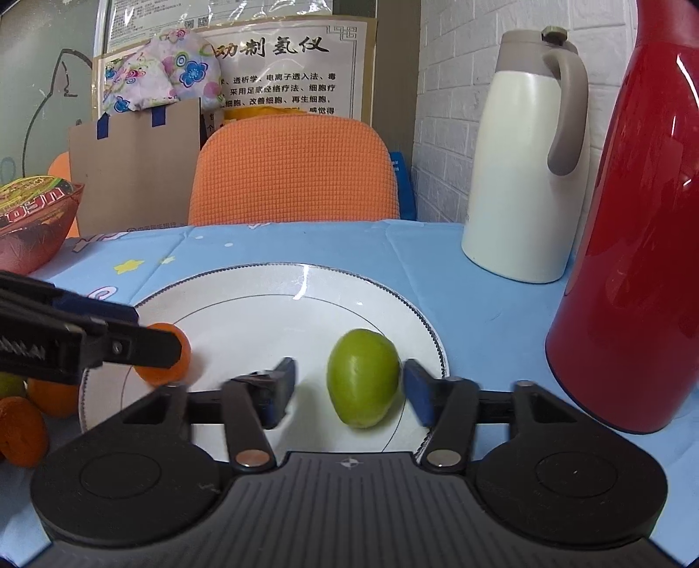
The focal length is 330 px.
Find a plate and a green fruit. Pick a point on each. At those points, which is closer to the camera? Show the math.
Plate: at (243, 318), depth ~ 22.6 cm
Green fruit: at (362, 363), depth ~ 14.2 cm
Comparison: 14.2 < 22.6
Closer: green fruit
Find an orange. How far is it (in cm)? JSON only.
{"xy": [156, 377], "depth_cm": 15.3}
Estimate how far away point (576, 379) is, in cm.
16.7
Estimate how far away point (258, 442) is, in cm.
6.2
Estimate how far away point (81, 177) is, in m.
0.635
